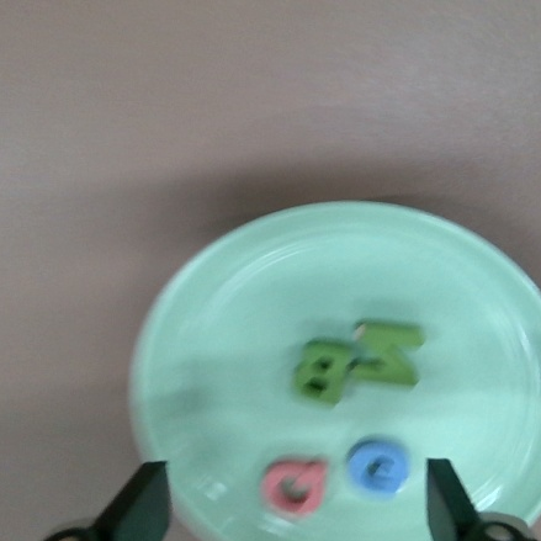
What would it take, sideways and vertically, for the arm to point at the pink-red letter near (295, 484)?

Left: 6mm, then down: 48mm

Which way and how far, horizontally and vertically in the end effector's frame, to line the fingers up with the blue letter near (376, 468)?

Right: 36mm, then down: 36mm

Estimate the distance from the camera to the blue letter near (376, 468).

~242mm

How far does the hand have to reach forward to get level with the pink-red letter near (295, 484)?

~81mm

